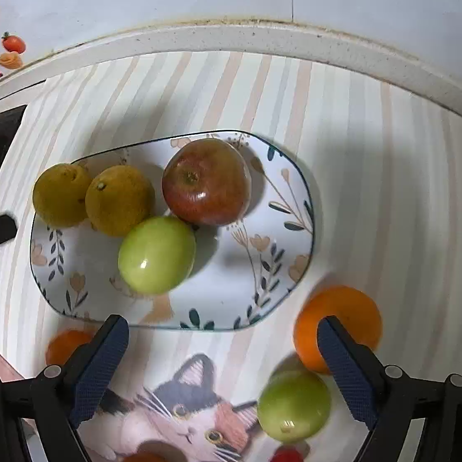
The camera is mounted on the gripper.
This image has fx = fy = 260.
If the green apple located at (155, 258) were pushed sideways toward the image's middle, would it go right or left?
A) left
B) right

B)

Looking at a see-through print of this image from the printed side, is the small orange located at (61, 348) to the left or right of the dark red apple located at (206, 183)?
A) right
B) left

B)

